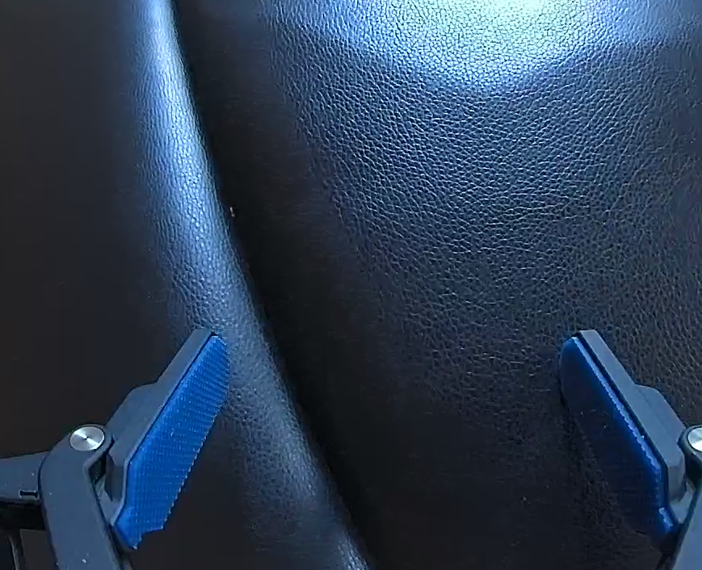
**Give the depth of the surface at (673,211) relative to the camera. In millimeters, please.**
132 millimeters.

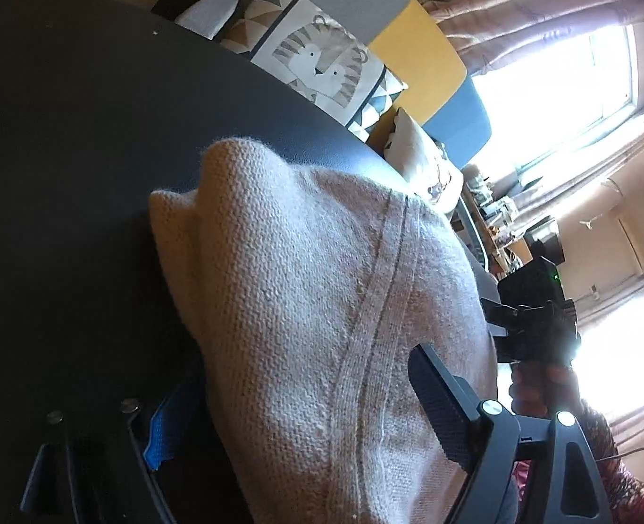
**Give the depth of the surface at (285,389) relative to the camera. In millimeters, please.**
86 millimeters.

